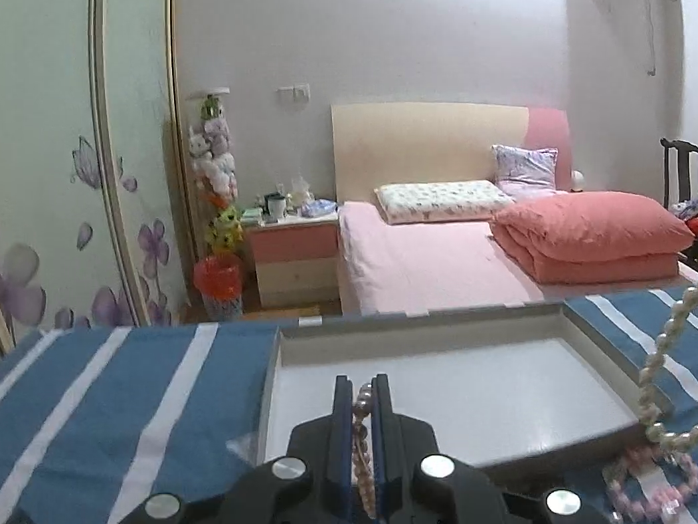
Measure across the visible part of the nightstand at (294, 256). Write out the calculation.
Actual size ≈ 47.5 cm
Opposite edges: (291, 215), (299, 304)
Size in pixels = √((299 - 291)² + (304 - 215)²) = 89 px
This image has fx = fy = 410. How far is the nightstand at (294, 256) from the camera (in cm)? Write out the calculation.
Distance = focal length · actual size / size in pixels = 410 · 47.5 / 89 = 218.8 cm
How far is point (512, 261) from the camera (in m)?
1.488
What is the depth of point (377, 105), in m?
2.118
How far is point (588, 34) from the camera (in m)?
2.057
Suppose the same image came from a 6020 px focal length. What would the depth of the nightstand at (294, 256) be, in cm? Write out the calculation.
Distance = focal length · actual size / size in pixels = 6020 · 47.5 / 89 = 3212.9 cm
